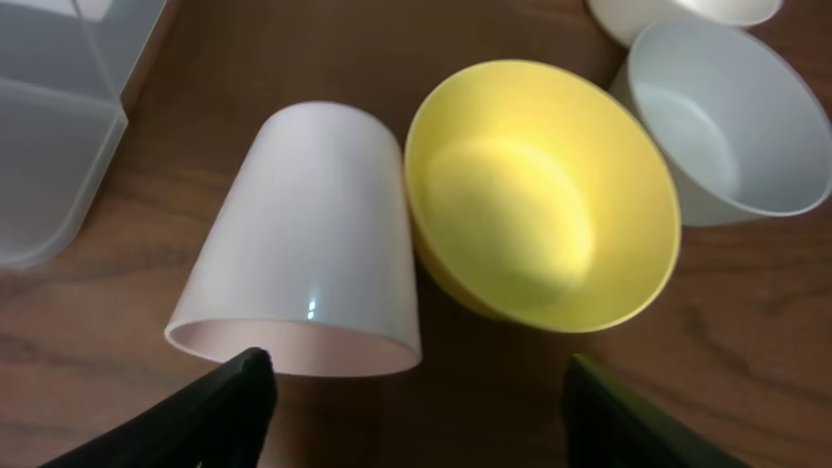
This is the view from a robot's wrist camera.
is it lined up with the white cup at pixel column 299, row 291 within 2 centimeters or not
nope
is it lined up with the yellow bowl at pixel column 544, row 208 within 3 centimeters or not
nope
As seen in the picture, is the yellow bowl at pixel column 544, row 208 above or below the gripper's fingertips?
above
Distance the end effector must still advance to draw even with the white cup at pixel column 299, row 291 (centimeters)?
2.0 centimeters
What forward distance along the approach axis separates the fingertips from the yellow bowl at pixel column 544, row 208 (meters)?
0.129 meters
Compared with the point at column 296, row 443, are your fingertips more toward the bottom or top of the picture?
top
